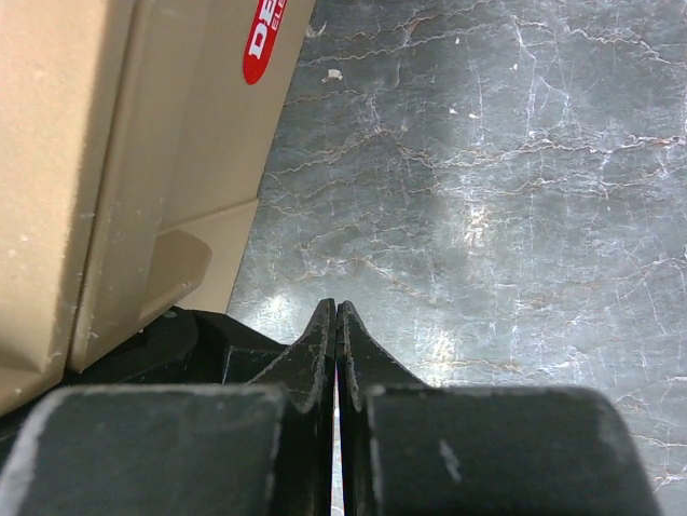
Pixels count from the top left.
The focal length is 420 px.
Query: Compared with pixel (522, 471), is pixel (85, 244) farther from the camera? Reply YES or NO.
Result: YES.
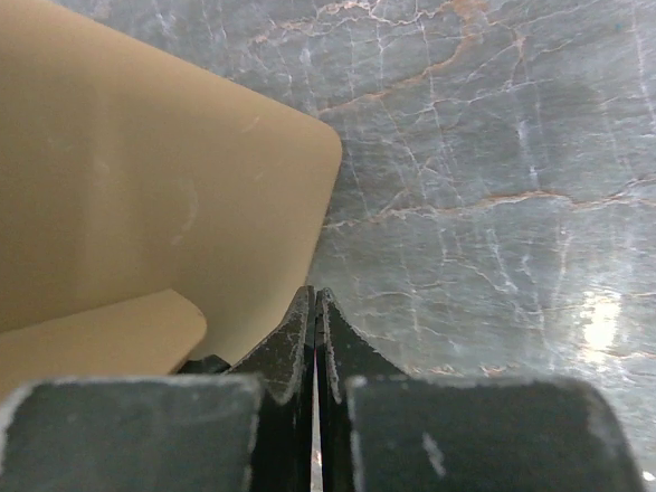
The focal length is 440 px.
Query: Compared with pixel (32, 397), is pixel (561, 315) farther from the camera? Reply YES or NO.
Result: YES.
